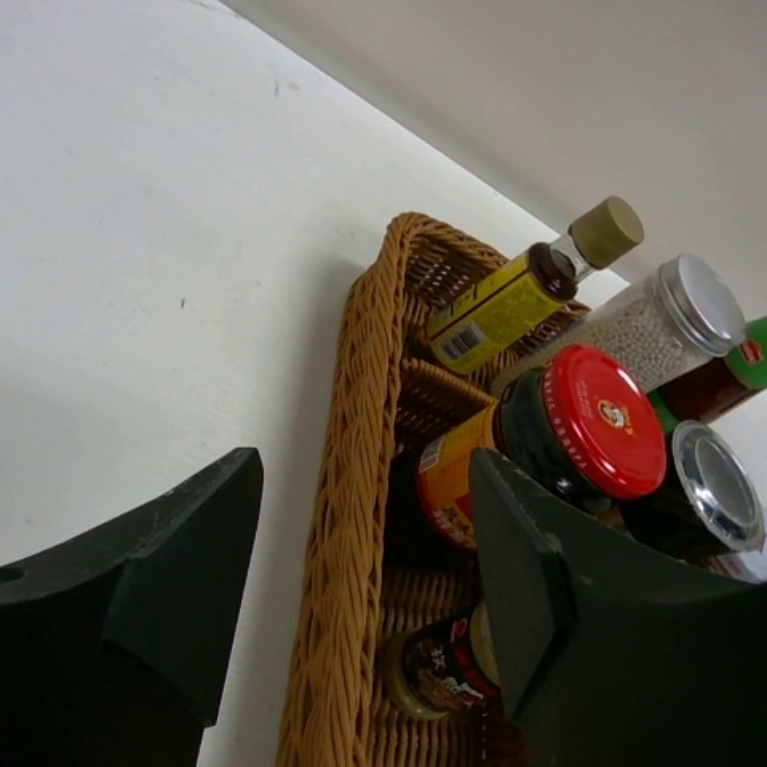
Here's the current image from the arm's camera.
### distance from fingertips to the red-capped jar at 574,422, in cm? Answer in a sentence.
The separation between the fingertips and the red-capped jar at 574,422 measures 10.9 centimeters.

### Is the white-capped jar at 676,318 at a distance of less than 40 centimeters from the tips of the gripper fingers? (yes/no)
Yes

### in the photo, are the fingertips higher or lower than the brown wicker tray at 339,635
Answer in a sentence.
In the photo, the fingertips appear higher than the brown wicker tray at 339,635.

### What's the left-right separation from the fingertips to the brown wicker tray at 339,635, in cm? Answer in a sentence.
The lateral move that lines the hand up with the brown wicker tray is 1.2 centimeters to the left.

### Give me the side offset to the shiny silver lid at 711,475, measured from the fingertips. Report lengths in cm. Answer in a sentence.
With respect to the gripper tips, the lateral displacement of the shiny silver lid at 711,475 is 15.2 centimeters to the right.

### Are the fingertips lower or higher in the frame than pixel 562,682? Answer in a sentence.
In the frame, the fingertips appear higher than pixel 562,682.

